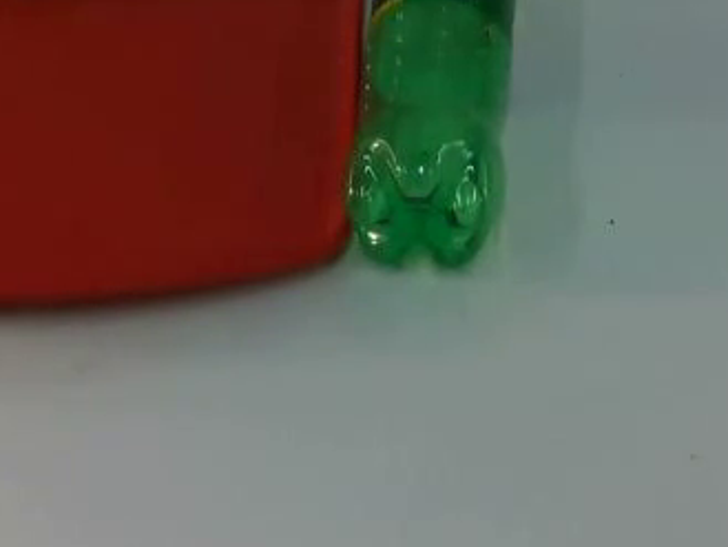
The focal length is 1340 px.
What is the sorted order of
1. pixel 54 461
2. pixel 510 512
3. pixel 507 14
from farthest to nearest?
pixel 507 14 → pixel 54 461 → pixel 510 512

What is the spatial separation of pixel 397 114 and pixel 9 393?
0.571 feet

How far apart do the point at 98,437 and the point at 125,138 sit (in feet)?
0.50

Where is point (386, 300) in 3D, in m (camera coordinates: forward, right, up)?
(0.508, 0.008, -0.010)

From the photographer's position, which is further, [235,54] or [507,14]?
[235,54]

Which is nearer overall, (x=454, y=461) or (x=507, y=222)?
(x=454, y=461)

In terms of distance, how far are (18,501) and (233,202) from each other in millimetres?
151

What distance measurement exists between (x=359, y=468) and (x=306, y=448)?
0.02m

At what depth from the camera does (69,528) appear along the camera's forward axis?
452 millimetres

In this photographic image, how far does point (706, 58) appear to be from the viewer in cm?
58.6

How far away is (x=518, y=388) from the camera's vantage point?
47.6 centimetres

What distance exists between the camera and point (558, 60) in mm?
592

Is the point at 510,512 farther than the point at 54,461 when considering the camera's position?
No

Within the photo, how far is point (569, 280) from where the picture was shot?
0.51 m

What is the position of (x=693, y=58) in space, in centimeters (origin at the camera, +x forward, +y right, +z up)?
(58.6, 14.3, 9.3)

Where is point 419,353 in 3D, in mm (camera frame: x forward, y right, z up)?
(490, 20, -29)

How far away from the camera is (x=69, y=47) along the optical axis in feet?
2.03

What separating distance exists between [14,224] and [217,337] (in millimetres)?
106

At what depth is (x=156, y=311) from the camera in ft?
1.68

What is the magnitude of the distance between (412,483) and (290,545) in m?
0.05

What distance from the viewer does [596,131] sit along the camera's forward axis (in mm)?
560

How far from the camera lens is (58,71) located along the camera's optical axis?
610 millimetres

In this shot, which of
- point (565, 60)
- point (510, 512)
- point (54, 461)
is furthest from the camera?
point (565, 60)
